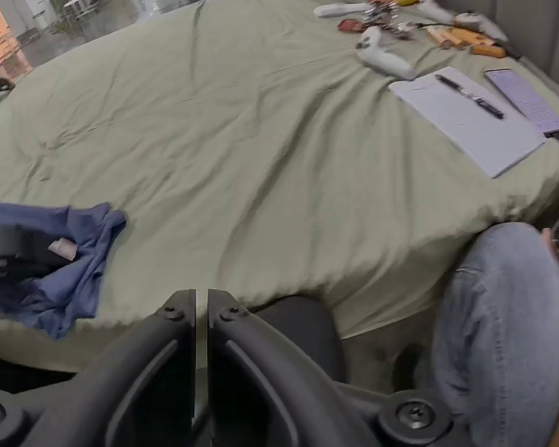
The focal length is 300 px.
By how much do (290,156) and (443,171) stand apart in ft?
0.599

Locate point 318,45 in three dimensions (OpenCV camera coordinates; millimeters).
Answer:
(93, -335, 517)

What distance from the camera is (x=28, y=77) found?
789 millimetres

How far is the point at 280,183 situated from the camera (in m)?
0.331

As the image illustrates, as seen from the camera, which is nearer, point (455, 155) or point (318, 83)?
point (455, 155)

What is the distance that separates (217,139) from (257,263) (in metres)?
0.195

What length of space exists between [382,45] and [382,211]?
12.52 inches

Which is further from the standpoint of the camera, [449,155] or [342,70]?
[342,70]

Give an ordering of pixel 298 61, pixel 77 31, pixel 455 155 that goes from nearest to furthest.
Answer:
pixel 455 155 → pixel 298 61 → pixel 77 31

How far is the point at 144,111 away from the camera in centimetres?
45.4

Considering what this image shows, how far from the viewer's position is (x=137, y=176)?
362mm

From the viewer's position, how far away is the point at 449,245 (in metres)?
0.284

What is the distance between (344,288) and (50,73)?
1123 mm

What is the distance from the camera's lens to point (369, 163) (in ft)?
1.098

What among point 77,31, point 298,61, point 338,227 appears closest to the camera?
point 338,227

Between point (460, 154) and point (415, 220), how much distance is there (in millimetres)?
121

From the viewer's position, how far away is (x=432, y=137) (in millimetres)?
346

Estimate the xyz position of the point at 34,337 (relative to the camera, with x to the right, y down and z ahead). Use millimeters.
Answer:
(-266, 150, 254)

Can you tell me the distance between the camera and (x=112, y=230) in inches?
12.21

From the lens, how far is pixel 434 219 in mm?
285

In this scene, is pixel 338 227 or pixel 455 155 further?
pixel 455 155

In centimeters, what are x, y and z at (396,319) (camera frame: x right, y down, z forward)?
(13.8, 11.2, 32.9)

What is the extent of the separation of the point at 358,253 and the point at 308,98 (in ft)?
0.826
